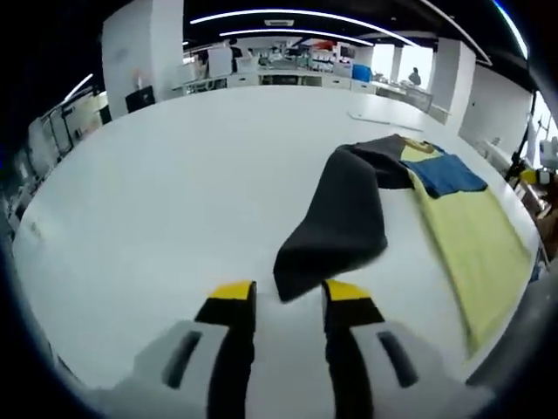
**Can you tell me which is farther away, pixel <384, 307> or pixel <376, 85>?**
pixel <376, 85>

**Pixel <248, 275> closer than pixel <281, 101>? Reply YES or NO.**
YES

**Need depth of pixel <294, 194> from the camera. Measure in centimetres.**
around 20.8 centimeters

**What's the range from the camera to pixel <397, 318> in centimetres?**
around 10.7 centimeters

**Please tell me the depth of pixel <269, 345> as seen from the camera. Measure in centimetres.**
around 9.9 centimeters

